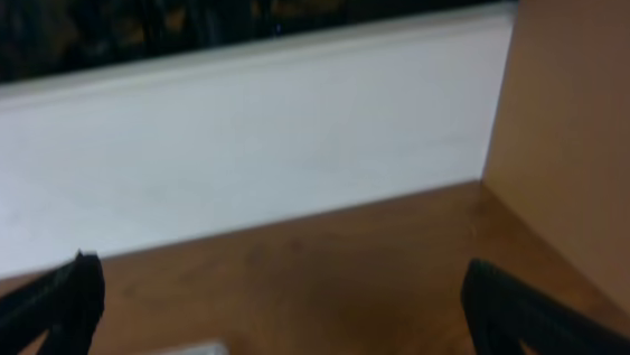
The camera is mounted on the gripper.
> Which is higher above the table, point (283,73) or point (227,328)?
point (283,73)
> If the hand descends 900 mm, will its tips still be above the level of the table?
no
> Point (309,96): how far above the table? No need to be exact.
278 mm
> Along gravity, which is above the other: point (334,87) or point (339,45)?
point (339,45)
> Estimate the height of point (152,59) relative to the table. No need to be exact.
379 mm
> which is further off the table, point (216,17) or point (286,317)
point (216,17)
